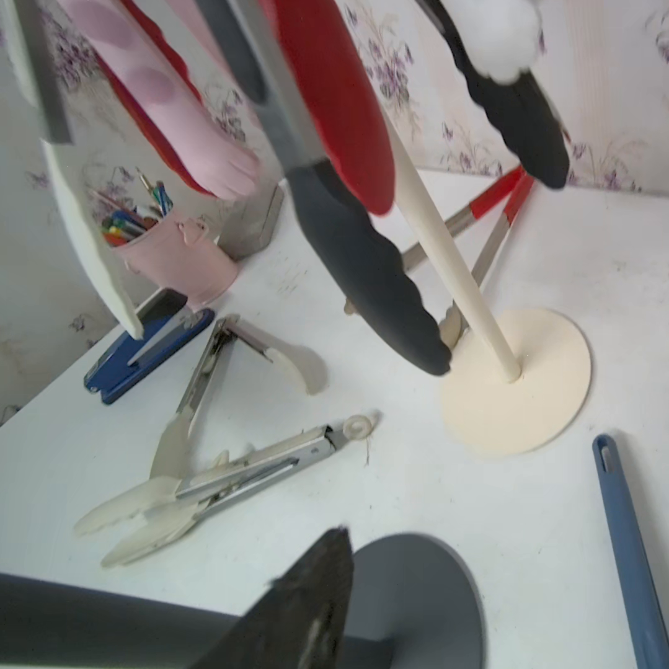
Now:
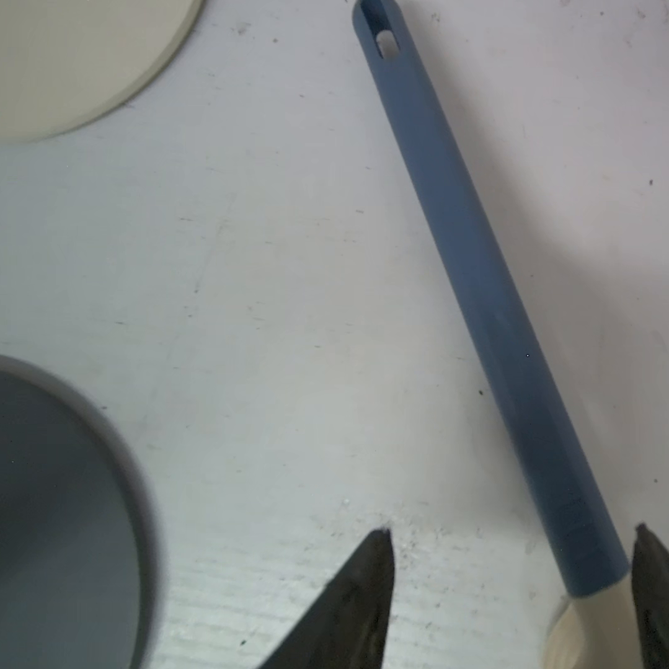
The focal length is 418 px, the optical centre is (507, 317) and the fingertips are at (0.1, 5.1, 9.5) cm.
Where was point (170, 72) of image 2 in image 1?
[557, 440]
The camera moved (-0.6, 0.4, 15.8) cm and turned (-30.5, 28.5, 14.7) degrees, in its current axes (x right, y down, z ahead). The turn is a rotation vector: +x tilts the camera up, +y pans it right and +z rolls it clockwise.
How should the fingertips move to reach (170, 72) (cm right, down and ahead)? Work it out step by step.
Match in image 1: (557, 440)
Lens distortion: small
Without the rotation = (557, 440) rotated by (30.5, -28.5, -14.7) degrees = (340, 222)
Parallax in x = 340 - 170 = 170 px
Pixels from centre = 340 - 507 = -167 px
Depth = (focal length · move right - pixels from centre · move ahead) / parallax = (418 · (-0.6) - (-167) · 15.8) / 170 = (-250.8 - (-2638.6)) / 170 = 2387.8 / 170 = 14.0 cm
Right of the camera ≈ -11.3 cm
Down from the camera ≈ -7.6 cm
From the fingertips = (right, down, depth) - fingertips = (-11.3, -7.6, 14.0) - (0.1, 5.1, 9.5) = (-11.4, -12.7, 4.5) cm
Between the fingers? no
